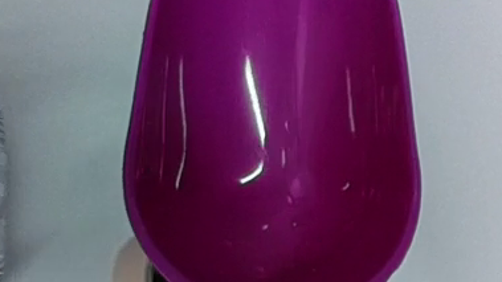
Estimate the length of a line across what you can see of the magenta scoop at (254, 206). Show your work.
Real span ≈ 5.5 cm
Edge pixels: (126, 206), (420, 206)
Span in the image = 420 - 126 = 294 px
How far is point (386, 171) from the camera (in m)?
0.094
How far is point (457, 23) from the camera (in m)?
0.503
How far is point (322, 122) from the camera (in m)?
0.113
